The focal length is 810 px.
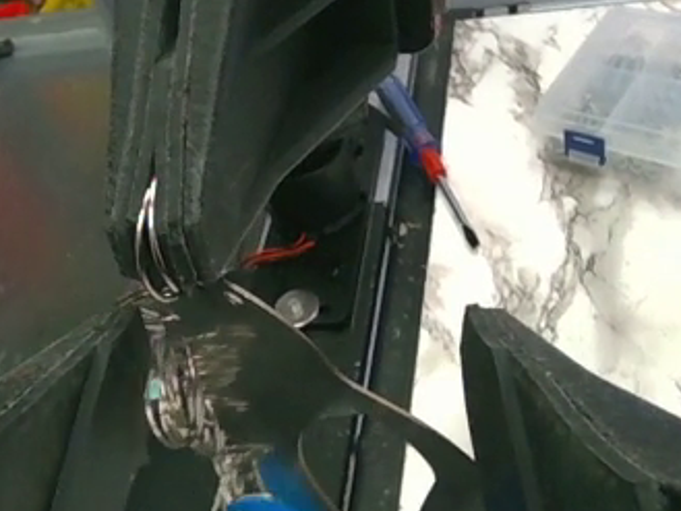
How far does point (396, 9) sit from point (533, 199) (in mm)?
389

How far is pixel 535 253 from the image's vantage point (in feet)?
1.68

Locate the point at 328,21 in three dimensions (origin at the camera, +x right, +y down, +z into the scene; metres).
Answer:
(-0.003, -0.048, 0.165)

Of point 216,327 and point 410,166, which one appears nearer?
point 216,327

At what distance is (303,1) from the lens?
0.14 metres

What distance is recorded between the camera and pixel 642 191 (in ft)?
1.72

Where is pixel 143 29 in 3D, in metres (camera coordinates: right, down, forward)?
(-0.031, -0.036, 0.127)

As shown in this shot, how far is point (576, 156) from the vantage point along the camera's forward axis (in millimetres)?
526

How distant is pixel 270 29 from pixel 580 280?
0.39 metres

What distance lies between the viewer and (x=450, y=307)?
50.2 centimetres

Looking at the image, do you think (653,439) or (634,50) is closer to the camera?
(653,439)

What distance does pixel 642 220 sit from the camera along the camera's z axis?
51.0 centimetres

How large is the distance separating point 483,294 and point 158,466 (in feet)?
0.72

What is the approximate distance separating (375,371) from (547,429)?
37.6cm

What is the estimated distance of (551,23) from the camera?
0.67 m

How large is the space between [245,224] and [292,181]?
15.37 inches

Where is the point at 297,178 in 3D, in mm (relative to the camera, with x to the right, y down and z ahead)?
(-28, -49, 521)

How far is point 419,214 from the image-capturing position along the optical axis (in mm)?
565

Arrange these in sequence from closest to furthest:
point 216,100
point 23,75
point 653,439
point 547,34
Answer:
1. point 653,439
2. point 216,100
3. point 547,34
4. point 23,75

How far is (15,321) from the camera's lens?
0.58 meters

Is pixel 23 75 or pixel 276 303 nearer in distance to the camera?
pixel 276 303

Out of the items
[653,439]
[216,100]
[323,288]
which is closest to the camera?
[653,439]

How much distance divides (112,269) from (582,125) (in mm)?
344
